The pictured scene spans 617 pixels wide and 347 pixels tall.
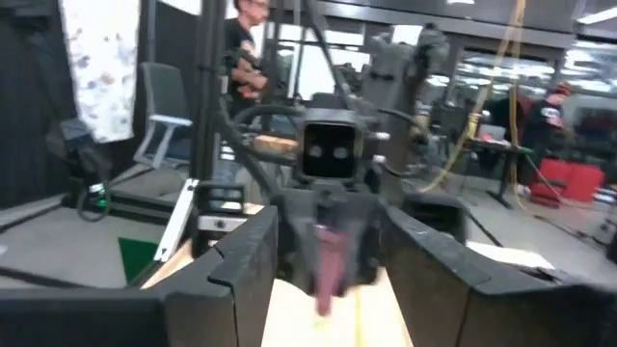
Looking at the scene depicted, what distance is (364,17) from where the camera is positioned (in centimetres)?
381.6

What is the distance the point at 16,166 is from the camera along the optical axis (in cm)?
221.8

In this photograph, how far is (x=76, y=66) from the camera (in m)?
2.263

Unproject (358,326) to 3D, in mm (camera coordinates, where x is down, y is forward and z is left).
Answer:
(212, 428, -71)

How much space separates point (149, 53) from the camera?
2.917 metres

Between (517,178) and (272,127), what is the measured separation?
3.672m

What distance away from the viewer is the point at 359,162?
22.8 cm

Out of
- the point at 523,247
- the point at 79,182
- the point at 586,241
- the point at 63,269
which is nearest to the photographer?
the point at 79,182

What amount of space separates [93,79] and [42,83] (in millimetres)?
2214

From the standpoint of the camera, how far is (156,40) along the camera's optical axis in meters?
2.978

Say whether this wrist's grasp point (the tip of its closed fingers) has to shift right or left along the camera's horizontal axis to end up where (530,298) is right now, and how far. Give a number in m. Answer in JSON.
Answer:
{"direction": "right", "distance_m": 0.024}

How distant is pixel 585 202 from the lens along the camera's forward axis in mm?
3985

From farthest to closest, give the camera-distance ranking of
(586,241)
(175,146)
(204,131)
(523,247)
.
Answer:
(586,241) > (523,247) > (175,146) > (204,131)

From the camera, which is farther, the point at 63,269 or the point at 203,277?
the point at 63,269

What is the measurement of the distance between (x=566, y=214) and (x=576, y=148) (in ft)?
2.873

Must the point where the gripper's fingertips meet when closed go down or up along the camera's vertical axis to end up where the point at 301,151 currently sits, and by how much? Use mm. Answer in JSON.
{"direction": "up", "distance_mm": 33}

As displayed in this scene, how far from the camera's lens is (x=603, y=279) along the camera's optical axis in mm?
2314

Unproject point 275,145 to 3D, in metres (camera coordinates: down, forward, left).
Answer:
(-0.150, 1.750, 0.175)

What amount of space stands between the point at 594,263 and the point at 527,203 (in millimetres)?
1452

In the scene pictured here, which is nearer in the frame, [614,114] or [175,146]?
[175,146]

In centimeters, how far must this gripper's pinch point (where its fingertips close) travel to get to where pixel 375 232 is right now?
8.8

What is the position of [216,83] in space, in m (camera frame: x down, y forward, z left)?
(-0.153, 0.538, 0.155)

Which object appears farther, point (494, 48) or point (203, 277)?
point (494, 48)

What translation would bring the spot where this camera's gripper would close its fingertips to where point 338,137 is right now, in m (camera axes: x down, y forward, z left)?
(-0.043, 0.113, -0.012)

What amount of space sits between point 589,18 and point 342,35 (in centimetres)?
285.4

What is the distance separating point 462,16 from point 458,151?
5.373ft

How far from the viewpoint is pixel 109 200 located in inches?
26.13
